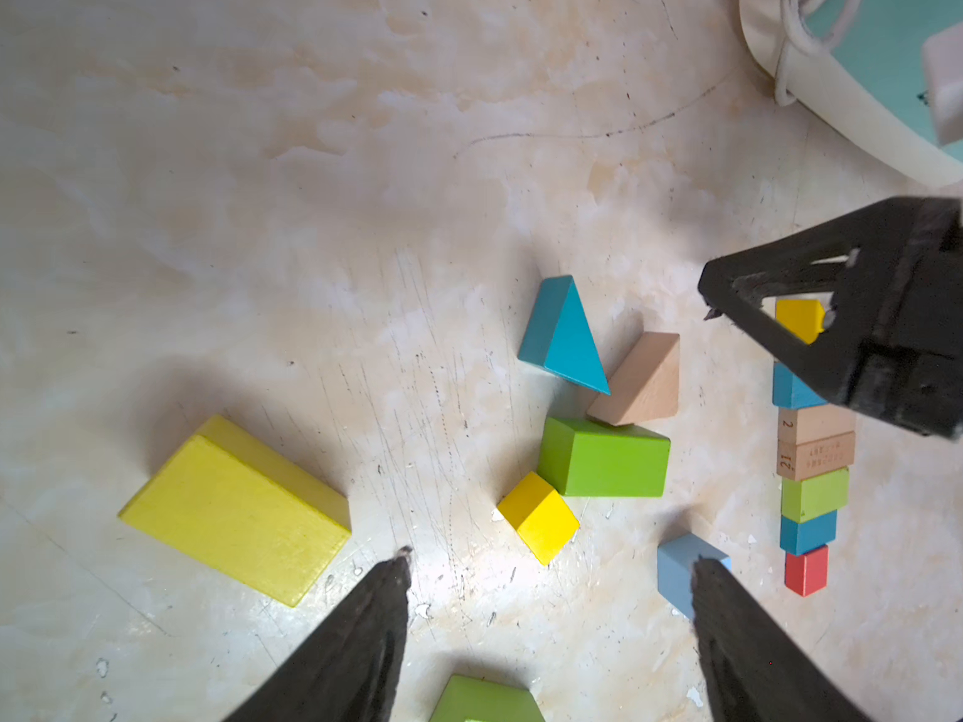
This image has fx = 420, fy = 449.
Operator: how do i move the hand so it points straight at the teal wedge @ [562, 339], left/right and up/down
Measure in mm.
Robot: right by 9 / up by 8
Operator: Check the distance from my fingertips to the yellow cube @ [538, 518]. Measure in mm.
Robot: 98
Operator: What is the remaining forward travel for the fingers to reach the light blue cube @ [679, 568]? Measure in mm.
Robot: 101
Operator: If the end effector travels 71 mm straight along where it's pointed, does it stop short of the green block @ [603, 455]?
Robot: yep
Operator: The gripper needs to line up with the green block @ [603, 455]; what side-to-side move does that take? Measure in mm.
Robot: right by 29
